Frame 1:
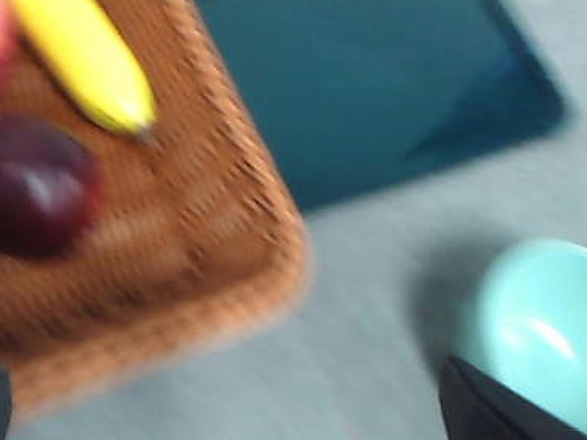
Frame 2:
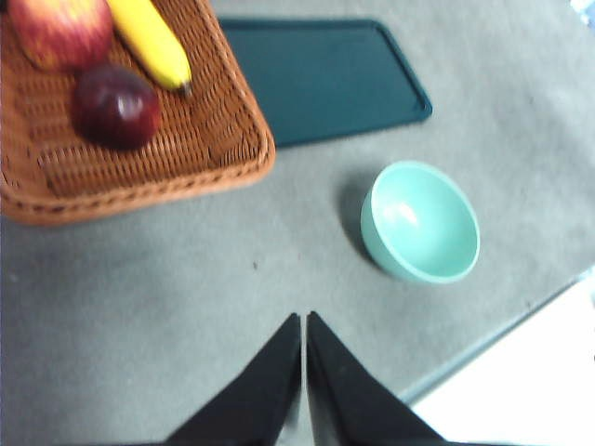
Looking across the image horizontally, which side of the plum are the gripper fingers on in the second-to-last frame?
Right

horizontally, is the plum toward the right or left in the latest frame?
Left

